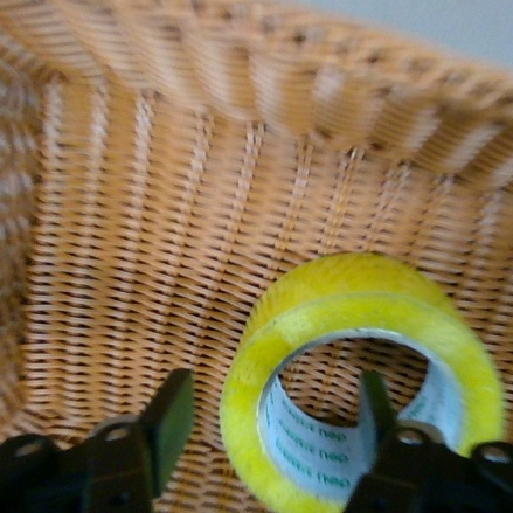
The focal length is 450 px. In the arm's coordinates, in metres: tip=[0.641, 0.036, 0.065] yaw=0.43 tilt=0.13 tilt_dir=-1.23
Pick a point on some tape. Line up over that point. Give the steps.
Tape: pixel (302, 463)
Where the gripper would land: (278, 388)
Error right in the image ≈ 0.008 m
Error up in the image ≈ -0.044 m
Image right, in the arm's axes = (cos(yaw), sin(yaw)) = (cos(0.43), sin(0.43)) = (0.909, 0.417)
Image up, in the arm's axes = (-sin(yaw), cos(yaw)) = (-0.417, 0.909)
Move = error right × image right + error up × image up = 0.008 × (0.909, 0.417) + (-0.044) × (-0.417, 0.909) = (0.026, -0.037) m
Target = tip + move = (0.641, 0.036) + (0.026, -0.037) = (0.667, -0.001) m
Distance to move = √(0.026² + (-0.037)²) = 0.045 m
Already lined up (within 0.02 m)? 0.045 ≥ 0.02, so no
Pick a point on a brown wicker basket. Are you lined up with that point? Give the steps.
Brown wicker basket: pixel (153, 139)
Where the gripper would land: (278, 388)
Error right in the image ≈ -0.056 m
Error up in the image ≈ 0.097 m
Image right, in the arm's axes = (cos(yaw), sin(yaw)) = (cos(0.43), sin(0.43)) = (0.909, 0.417)
Image up, in the arm's axes = (-sin(yaw), cos(yaw)) = (-0.417, 0.909)
Move = error right × image right + error up × image up = -0.056 × (0.909, 0.417) + 0.097 × (-0.417, 0.909) = (-0.091, 0.065) m
Target = tip + move = (0.641, 0.036) + (-0.091, 0.065) = (0.550, 0.101) m
Distance to move = √((-0.091)² + 0.065²) = 0.112 m
Lined up (within 0.02 m)? 0.112 ≥ 0.02, so no
